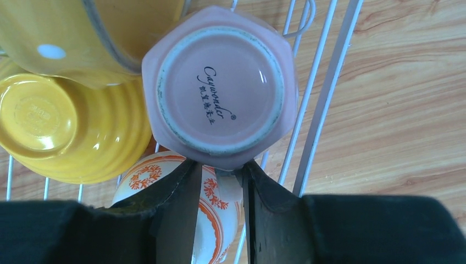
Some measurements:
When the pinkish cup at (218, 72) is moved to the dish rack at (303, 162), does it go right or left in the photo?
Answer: Right.
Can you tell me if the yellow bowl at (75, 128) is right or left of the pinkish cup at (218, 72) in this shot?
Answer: Left.
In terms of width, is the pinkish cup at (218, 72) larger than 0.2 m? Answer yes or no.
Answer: No.
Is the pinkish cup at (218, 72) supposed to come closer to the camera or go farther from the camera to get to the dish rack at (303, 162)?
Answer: Farther.
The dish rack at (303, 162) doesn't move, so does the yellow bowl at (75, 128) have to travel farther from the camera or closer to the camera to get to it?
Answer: Farther.
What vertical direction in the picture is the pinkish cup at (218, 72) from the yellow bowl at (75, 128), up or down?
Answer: Up.
